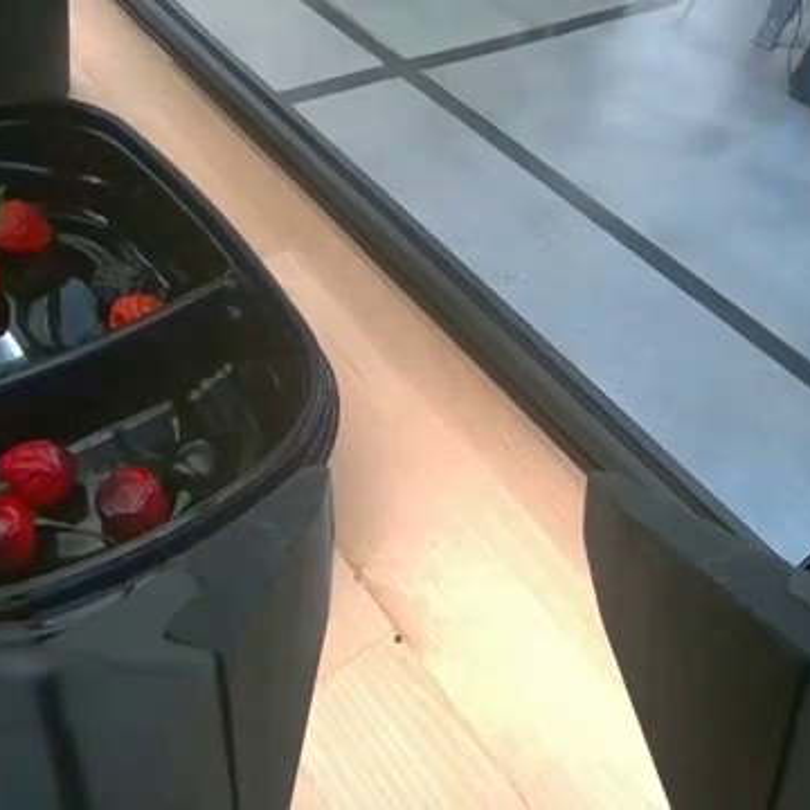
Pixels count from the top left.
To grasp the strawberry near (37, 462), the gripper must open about 24 mm.
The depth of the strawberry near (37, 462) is 239 mm.
